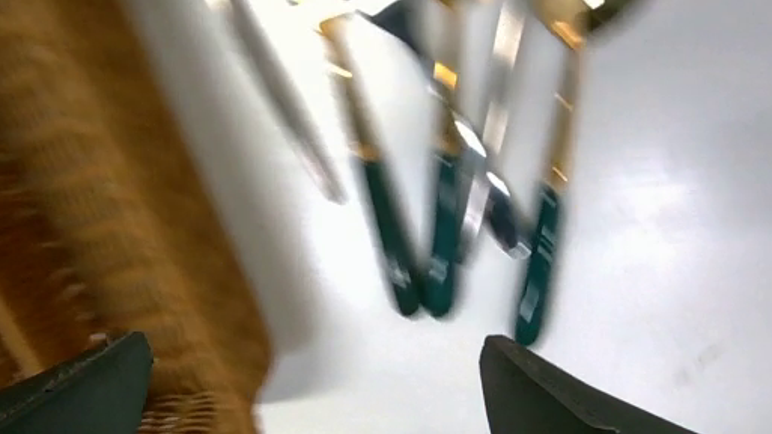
How far in front of the end effector tip, along its axis, is the dark green handle at [398, 247], in centimetres? Reply in plain English.
10.4 centimetres.

I need to center on the dark green handle at [398, 247]. Shift left or right? Reply in plain English.
I'm going with right.

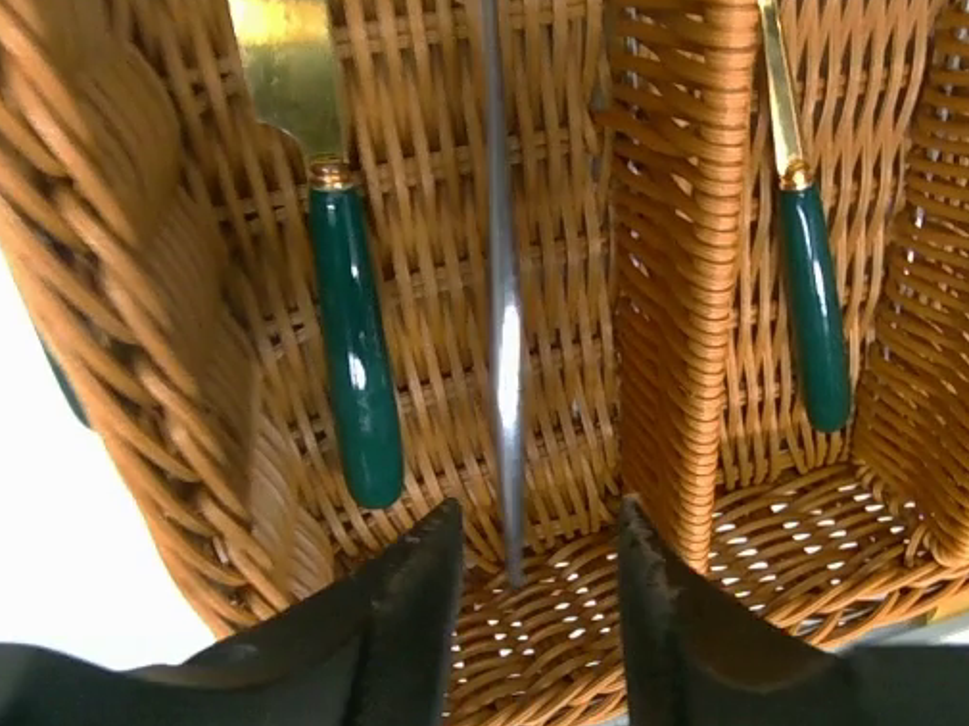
How far in front of the end effector tip, along its axis, is the dark green handle at [359, 367], in centimetres? Reply in plain English.
3.2 centimetres.

I need to center on the dark green handle at [359, 367]. Shift left or right? Reply in plain English.
I'm going with left.

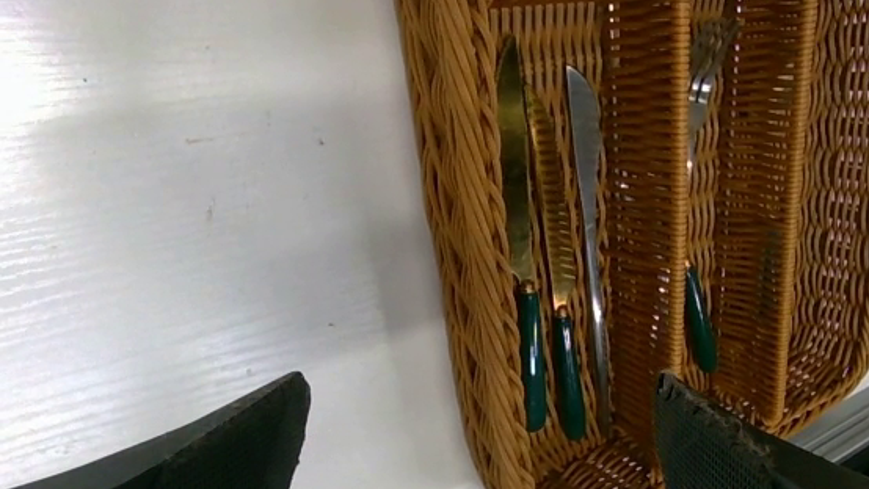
How far in front of the end effector tip, along its axis, is the dark green handle at [567, 361], in centimetres? Reply in plain English.
10.8 centimetres.

I need to center on the dark green handle at [567, 361]. Shift left or right? Reply in plain English.
I'm going with right.

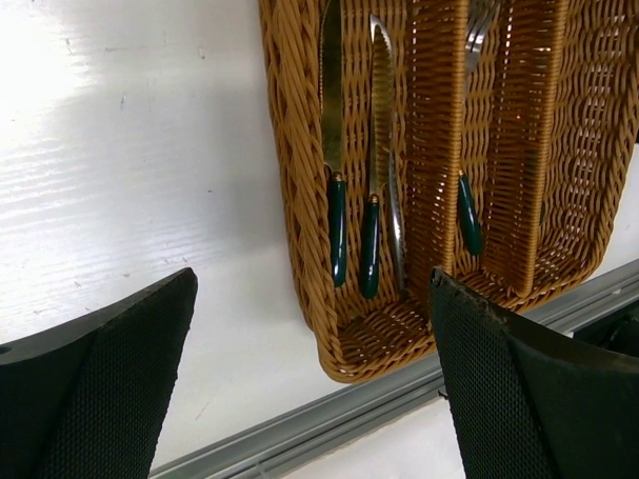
How far in front of the end effector tip, along its axis, is the gold knife at [332, 42], in centimetres? Reply in plain English.
16.4 centimetres.

I need to center on the dark green handle at [370, 271]. Shift left or right? Reply in plain English.
I'm going with right.

